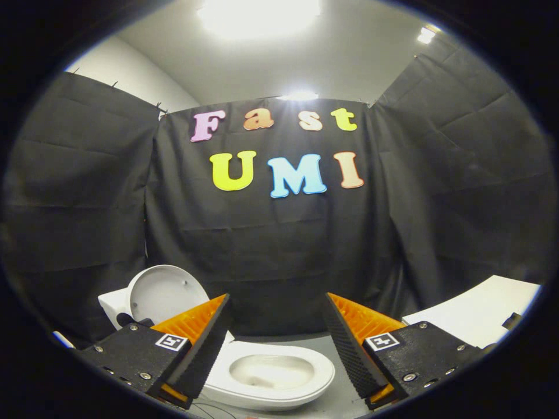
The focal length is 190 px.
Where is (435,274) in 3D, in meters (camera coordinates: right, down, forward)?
(0.765, 0.353, 0.643)

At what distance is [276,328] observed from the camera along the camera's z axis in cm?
98.6

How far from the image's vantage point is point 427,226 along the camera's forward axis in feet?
2.50

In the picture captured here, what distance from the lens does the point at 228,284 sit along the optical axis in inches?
41.43

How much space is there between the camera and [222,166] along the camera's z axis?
1.28m

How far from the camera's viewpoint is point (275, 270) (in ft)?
3.48

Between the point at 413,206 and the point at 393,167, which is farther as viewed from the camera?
the point at 393,167

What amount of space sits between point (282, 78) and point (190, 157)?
85.87 inches

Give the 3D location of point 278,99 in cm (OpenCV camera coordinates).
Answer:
(-1.9, -112.8, 143.0)

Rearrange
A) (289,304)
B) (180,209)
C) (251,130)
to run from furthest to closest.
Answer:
(251,130) > (180,209) > (289,304)

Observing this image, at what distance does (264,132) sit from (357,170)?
755 millimetres

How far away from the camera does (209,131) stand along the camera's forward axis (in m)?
1.36

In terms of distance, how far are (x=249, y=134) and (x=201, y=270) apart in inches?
45.72

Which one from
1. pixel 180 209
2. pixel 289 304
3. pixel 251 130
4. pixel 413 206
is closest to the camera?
pixel 413 206

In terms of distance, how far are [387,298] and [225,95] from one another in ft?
12.16

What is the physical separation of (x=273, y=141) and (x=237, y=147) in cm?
26.6

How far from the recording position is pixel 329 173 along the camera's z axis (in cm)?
121.5

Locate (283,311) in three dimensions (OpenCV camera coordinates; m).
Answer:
(0.020, 0.710, 1.004)

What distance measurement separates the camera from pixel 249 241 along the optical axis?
111.7 centimetres

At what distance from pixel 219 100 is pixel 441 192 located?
3473 mm

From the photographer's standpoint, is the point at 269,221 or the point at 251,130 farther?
the point at 251,130

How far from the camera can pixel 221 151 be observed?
1312mm
